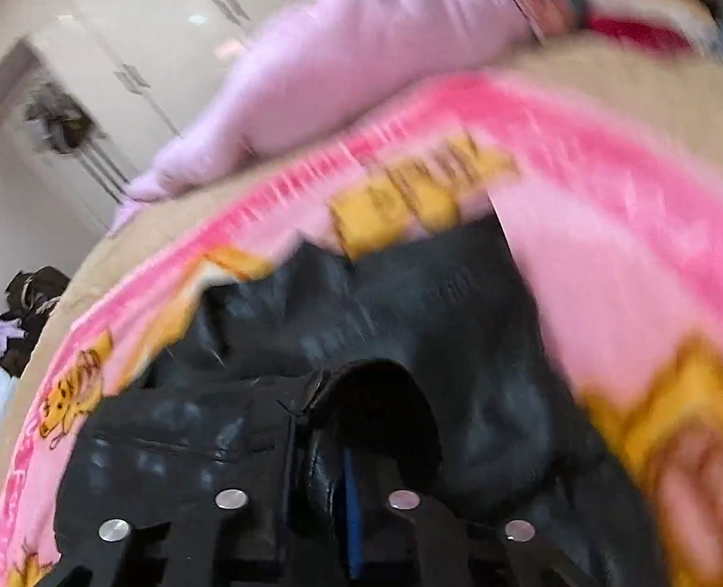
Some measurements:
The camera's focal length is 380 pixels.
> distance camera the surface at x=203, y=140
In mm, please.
858 millimeters
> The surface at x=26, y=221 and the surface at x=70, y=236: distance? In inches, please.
19.8 inches
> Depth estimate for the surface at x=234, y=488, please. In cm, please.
7.5 centimeters
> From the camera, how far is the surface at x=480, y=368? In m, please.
0.192 meters
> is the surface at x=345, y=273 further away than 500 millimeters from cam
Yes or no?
No
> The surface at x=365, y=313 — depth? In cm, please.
22.5 centimeters
